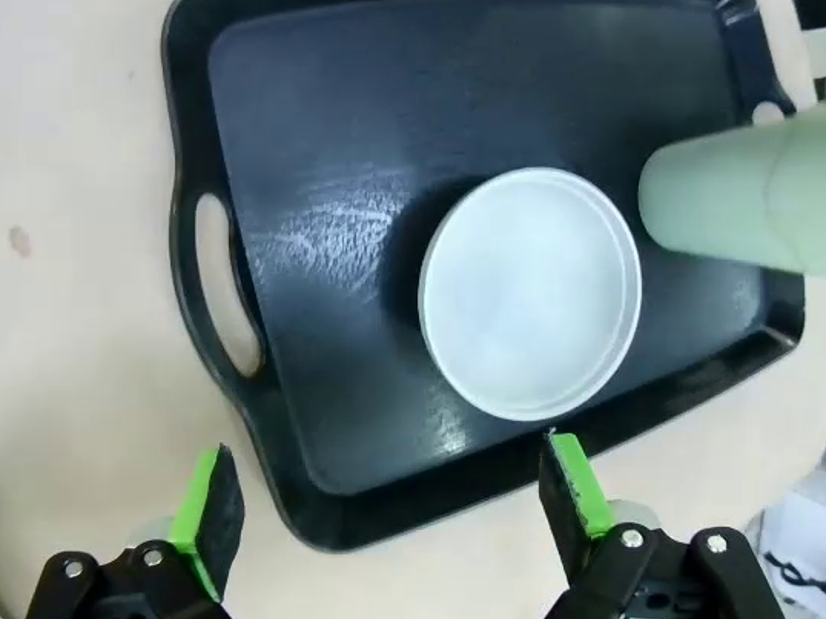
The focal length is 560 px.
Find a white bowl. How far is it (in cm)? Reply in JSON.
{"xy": [530, 314], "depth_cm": 25.7}
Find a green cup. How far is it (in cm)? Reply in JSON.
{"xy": [779, 198], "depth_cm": 21.6}
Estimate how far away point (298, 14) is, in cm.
25.2
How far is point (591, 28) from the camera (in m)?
0.305
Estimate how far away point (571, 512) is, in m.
0.115
